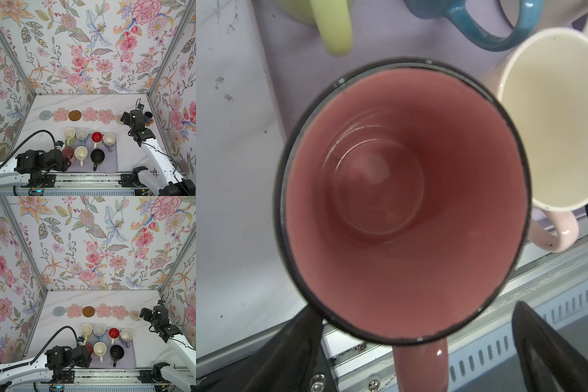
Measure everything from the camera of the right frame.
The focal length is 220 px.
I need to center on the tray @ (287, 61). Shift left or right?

I'm going with left.

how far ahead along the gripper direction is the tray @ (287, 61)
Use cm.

About 12.0 centimeters.

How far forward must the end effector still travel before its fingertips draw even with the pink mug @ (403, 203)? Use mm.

Looks like 88 millimeters.

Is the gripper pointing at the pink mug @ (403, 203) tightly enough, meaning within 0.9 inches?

Yes.

